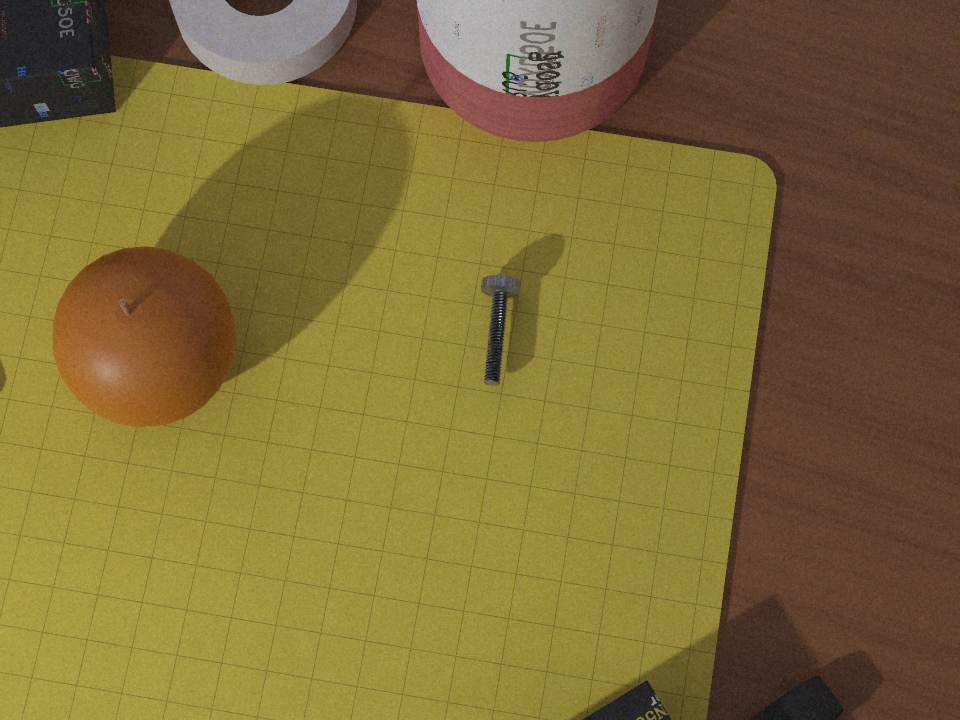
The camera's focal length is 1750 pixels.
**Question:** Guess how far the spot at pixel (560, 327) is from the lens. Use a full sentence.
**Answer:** The z-distance from the camera to the spot at pixel (560, 327) is 63.9 cm.

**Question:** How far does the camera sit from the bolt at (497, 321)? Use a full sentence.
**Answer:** The camera sees the bolt at (497, 321) at a depth of 63.0 cm.

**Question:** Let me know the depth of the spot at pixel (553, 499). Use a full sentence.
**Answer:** The distance between the lens and the spot at pixel (553, 499) is 62.1 cm.

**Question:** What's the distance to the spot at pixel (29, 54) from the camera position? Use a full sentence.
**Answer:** The z-distance from the camera to the spot at pixel (29, 54) is 62.7 cm.

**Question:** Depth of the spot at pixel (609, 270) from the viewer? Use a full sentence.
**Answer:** The distance between the lens and the spot at pixel (609, 270) is 64.5 cm.

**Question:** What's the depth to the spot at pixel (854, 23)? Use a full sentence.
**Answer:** The distance from the camera to the spot at pixel (854, 23) is 67.5 cm.

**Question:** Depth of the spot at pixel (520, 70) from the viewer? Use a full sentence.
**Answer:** Seen from the camera, the spot at pixel (520, 70) lies at a depth of 60.1 cm.

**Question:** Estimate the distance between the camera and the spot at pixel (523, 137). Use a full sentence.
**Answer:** The spot at pixel (523, 137) sits 65.6 cm from the camera.

